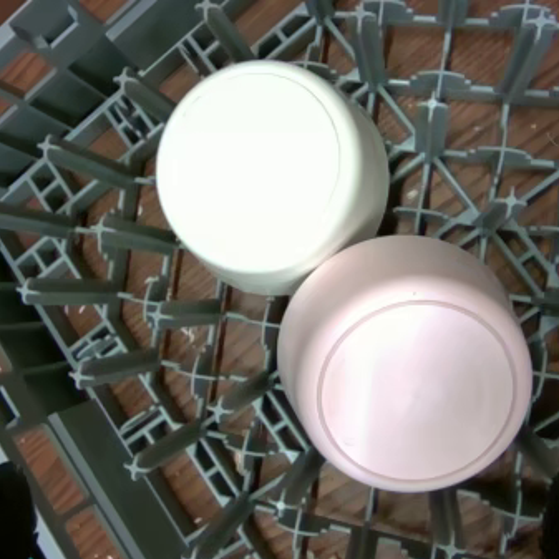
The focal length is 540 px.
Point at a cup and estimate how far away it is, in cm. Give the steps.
Pixel: (403, 362)
Opposite edges: (348, 248), (463, 478)
Size in pixels = √((463 - 348)² + (478 - 248)²) = 257 px
Real size ≈ 10.9 cm
Distance from the camera = focal length × real size / size in pixels = 540 × 10.9 / 257 = 22.9 cm
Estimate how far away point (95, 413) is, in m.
0.337
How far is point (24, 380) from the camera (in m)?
0.307
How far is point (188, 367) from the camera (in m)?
0.346
